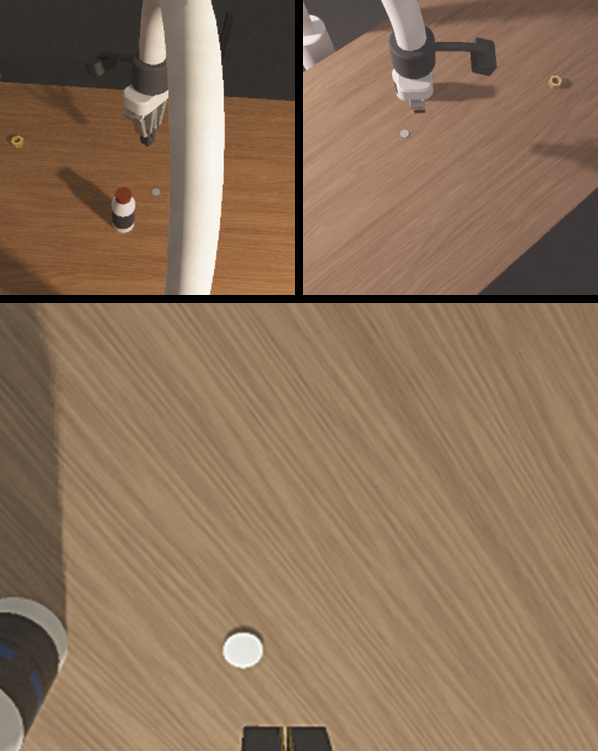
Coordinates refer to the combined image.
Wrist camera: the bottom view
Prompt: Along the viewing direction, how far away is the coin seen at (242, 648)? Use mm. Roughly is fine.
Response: About 285 mm

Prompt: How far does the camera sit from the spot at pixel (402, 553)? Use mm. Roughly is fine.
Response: About 279 mm

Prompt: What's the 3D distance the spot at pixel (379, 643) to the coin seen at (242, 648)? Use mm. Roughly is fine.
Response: About 64 mm

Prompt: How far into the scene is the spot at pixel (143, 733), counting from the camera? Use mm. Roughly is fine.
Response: About 298 mm

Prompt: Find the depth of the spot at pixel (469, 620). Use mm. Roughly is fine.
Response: About 293 mm

